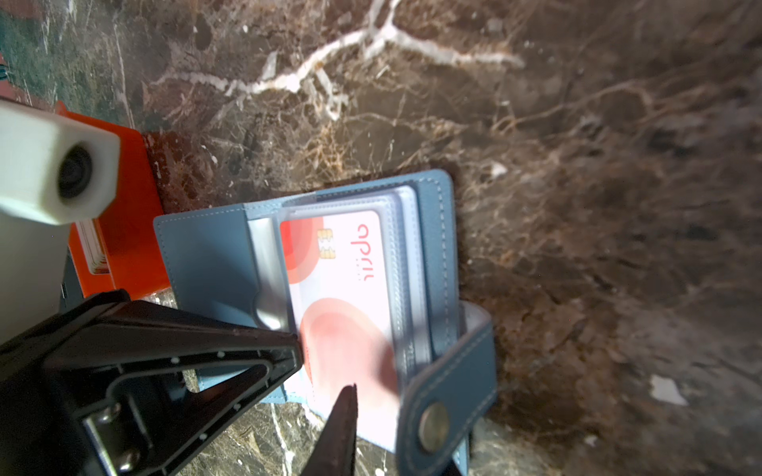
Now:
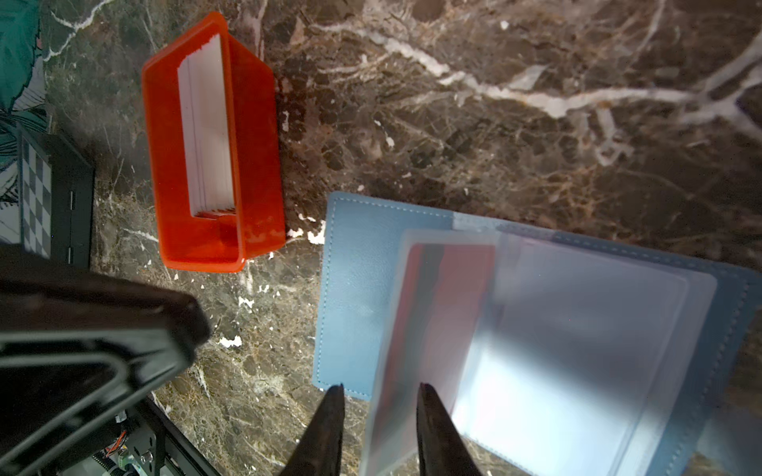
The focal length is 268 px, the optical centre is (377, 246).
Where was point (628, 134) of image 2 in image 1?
[340, 84]
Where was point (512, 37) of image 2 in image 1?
[252, 36]
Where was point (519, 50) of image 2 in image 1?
[259, 45]
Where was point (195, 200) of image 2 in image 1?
[89, 259]
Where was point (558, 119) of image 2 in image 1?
[297, 92]
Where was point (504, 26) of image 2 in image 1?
[245, 30]
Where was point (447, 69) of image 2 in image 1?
[226, 82]
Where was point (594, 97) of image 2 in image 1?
[311, 62]
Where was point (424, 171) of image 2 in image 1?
[239, 176]
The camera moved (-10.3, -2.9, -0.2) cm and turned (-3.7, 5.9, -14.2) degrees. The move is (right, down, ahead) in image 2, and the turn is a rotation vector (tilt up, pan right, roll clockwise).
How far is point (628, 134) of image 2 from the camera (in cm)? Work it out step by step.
Same point in image 1: (340, 84)
Lens distortion: small, but non-square pixels can throw off triangulation
Estimated depth ≈ 10.0 cm
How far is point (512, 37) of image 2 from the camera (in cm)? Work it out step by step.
Same point in image 1: (252, 36)
Lens distortion: small, but non-square pixels can throw off triangulation
Estimated depth ≈ 11.4 cm
